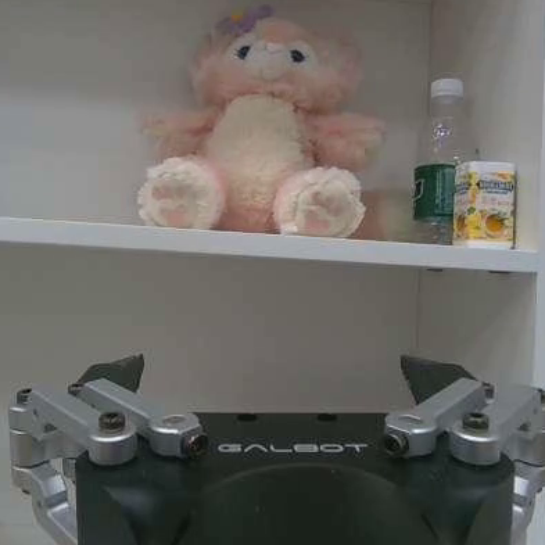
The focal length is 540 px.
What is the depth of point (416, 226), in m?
0.566
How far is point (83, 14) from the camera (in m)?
0.656
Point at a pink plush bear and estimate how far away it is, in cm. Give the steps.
Location: (258, 161)
Edges: (152, 118), (381, 131)
Span in pixels = sqrt((381 - 152)^2 + (131 - 118)^2) = 229 px
True span ≈ 23.5 cm
Depth = focal length * true span / span in pixels = 540 * 23.5 / 229 = 55.4 cm
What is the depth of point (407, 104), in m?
0.689
